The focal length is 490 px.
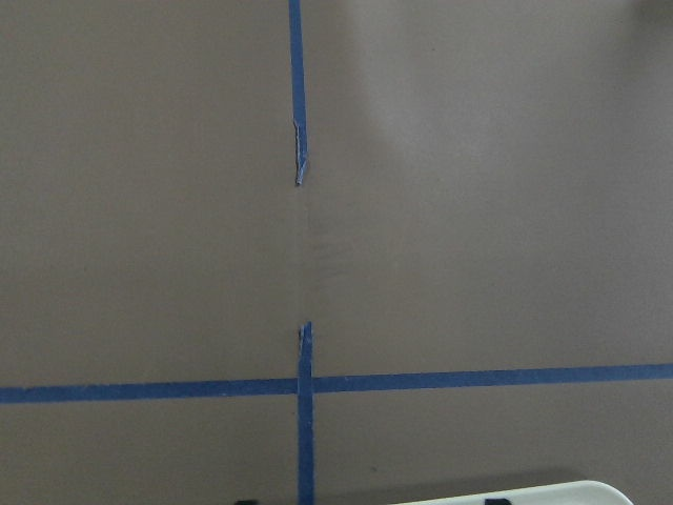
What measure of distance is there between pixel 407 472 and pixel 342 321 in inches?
3.97

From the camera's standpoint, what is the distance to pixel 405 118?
394 millimetres

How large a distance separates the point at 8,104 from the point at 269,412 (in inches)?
11.84

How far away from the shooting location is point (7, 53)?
382mm

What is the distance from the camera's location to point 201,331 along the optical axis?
1.034ft

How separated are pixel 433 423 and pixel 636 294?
18.2cm

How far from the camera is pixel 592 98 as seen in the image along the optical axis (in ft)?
1.382

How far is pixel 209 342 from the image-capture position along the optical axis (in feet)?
1.028

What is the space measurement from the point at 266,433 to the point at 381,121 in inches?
9.75

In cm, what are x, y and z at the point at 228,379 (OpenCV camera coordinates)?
(-6.8, 7.8, 30.6)

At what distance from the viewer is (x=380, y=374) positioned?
316 mm

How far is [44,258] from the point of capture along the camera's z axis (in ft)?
1.061

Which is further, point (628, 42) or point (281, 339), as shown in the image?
point (628, 42)

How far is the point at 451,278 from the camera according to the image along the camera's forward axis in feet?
1.136

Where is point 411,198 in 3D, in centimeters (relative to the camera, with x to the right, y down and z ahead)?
(5.6, -4.2, 36.7)

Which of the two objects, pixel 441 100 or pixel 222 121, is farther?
pixel 441 100

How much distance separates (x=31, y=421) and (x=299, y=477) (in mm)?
161

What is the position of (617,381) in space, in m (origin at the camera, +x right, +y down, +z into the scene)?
(0.191, 0.086, 0.330)

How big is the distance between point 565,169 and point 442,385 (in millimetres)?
204

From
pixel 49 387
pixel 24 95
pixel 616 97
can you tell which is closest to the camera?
pixel 49 387

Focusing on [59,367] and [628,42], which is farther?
[628,42]

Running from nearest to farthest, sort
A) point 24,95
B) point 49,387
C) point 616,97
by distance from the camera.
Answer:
point 49,387 < point 24,95 < point 616,97

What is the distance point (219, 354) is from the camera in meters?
0.311
